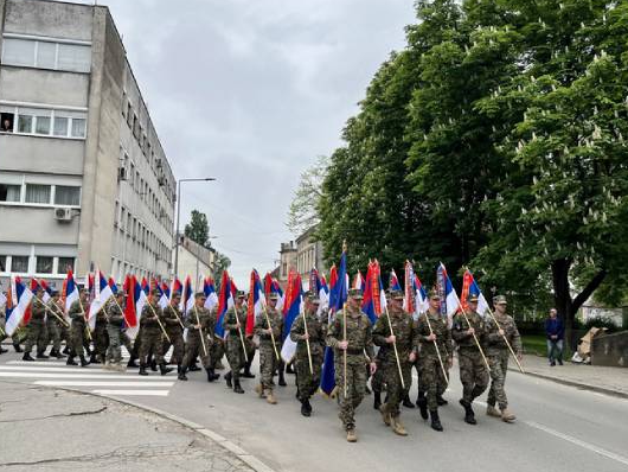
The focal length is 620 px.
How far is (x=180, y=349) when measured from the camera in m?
13.8

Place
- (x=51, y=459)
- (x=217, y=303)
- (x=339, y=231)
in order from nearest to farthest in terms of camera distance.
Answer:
(x=51, y=459) < (x=217, y=303) < (x=339, y=231)

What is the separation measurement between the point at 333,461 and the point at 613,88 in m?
16.4

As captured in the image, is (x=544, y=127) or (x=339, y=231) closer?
(x=544, y=127)

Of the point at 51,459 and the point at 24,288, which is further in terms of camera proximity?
the point at 24,288

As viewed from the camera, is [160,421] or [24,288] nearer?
[160,421]

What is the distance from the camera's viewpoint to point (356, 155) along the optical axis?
35.0 metres

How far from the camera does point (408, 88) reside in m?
27.9

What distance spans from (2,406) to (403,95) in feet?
74.9

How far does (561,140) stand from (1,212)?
77.2 feet

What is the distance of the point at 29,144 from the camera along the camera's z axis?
28.5m

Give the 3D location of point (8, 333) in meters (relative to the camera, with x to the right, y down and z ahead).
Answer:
(-8.19, 2.62, 16.61)

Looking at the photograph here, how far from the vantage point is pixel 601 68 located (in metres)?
18.5

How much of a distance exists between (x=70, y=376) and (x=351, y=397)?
7.42 meters

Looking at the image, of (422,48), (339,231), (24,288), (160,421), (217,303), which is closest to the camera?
(160,421)

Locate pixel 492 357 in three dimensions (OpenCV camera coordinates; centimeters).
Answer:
(281, 191, 966)

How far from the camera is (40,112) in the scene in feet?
94.4

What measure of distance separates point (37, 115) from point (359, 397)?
2579cm

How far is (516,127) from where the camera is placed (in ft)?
64.3

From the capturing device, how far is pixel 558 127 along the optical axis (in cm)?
1894

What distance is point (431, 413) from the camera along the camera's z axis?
878cm

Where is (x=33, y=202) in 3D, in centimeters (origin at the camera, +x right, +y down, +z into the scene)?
(-1281, -154, 2834)

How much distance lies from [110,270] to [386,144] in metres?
15.6
